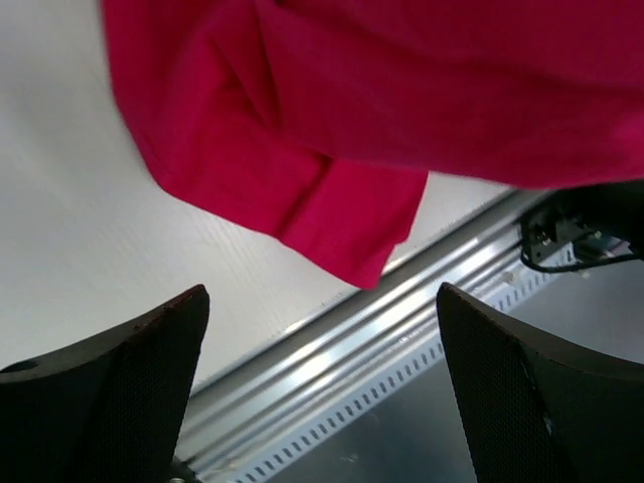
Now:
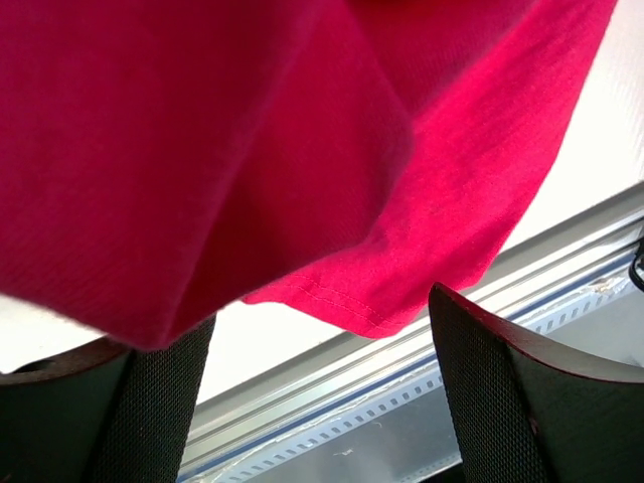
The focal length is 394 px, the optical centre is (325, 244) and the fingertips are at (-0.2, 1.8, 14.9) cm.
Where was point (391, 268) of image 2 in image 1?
[361, 229]
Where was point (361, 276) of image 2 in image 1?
[346, 235]
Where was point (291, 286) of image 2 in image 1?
[307, 240]
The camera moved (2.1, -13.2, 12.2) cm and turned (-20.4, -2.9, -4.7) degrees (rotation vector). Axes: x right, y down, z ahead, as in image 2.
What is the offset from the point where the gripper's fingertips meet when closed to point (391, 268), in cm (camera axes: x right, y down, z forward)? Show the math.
In image 1: (361, 229)
Lens distortion: small
Corrected for the turn = (361, 229) rotated by (20.4, 2.9, 4.7) degrees = (393, 84)
Shift in y = 84 - 268 = -184 px
Pixels from centre = 84 - 244 = -160 px
Depth = (focal length × move down - pixels from centre × move ahead) / shift = (394 × (-13.2) - (-160) × 12.2) / (-184) = (-5200.8 - (-1952)) / (-184) = -3248.8 / (-184) = 17.7 cm
Right of the camera = (x - centre x) × depth / focal length = (391 - 325) × 17.7 / 394 = 3.0 cm
Down from the camera = (y - centre y) × depth / focal length = (268 - 244) × 17.7 / 394 = 1.1 cm
From the fingertips = (right, down, depth) - fingertips = (3.0, 1.1, 17.7) - (-0.2, 1.8, 14.9) = (3.2, -0.7, 2.8) cm
Between the fingers? no
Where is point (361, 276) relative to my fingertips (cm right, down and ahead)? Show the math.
In image 1: (346, 235)
Lens distortion: small
Corrected for the turn = (346, 235) rotated by (20.4, 2.9, 4.7) degrees = (375, 90)
Shift in y = 90 - 276 = -186 px
Pixels from centre = 90 - 244 = -154 px
Depth = (focal length × move down - pixels from centre × move ahead) / shift = (394 × (-13.2) - (-154) × 12.2) / (-186) = (-5200.8 - (-1878.8)) / (-186) = -3322 / (-186) = 17.9 cm
Right of the camera = (x - centre x) × depth / focal length = (361 - 325) × 17.9 / 394 = 1.6 cm
Down from the camera = (y - centre y) × depth / focal length = (276 - 244) × 17.9 / 394 = 1.5 cm
From the fingertips = (right, down, depth) - fingertips = (1.6, 1.5, 17.9) - (-0.2, 1.8, 14.9) = (1.8, -0.3, 3.0) cm
Between the fingers? no
